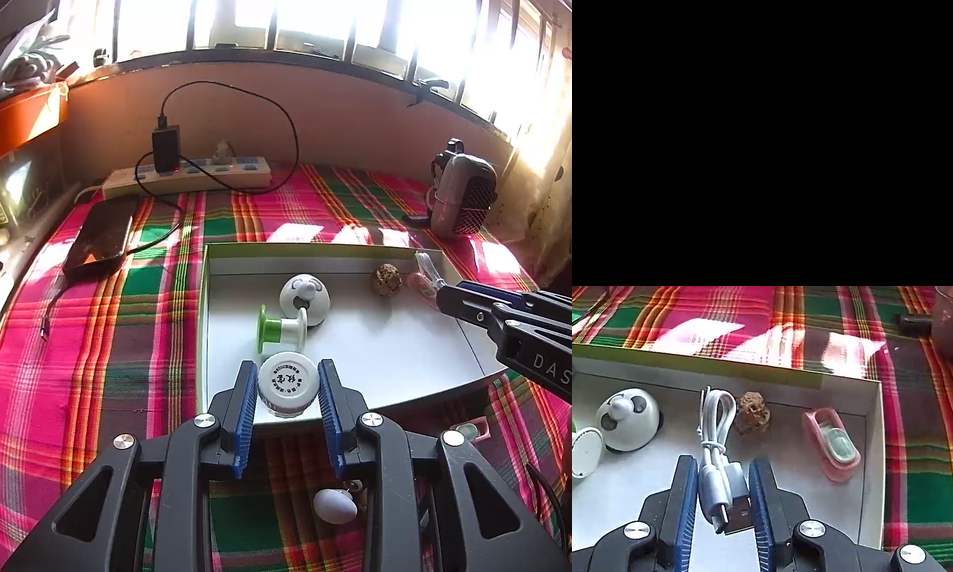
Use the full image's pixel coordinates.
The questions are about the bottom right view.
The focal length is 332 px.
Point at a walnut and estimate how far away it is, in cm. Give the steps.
Pixel: (752, 412)
Endpoints: (752, 391), (752, 433)
Size in the image = 433 − 391 = 42 px
Physical size ≈ 2.5 cm
Depth = focal length × physical size ÷ size in the image = 332 × 2.5 ÷ 42 = 19.8 cm
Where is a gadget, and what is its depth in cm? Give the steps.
Pixel: (629, 420)
Endpoints: (619, 392), (639, 448)
Size in the image = √((639 − 619)² + (448 − 392)²) = 59 px
Physical size ≈ 3.9 cm
Depth = focal length × physical size ÷ size in the image = 332 × 3.9 ÷ 59 = 21.9 cm
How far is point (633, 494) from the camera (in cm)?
19.0
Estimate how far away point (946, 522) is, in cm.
15.1
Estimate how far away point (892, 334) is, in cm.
27.0
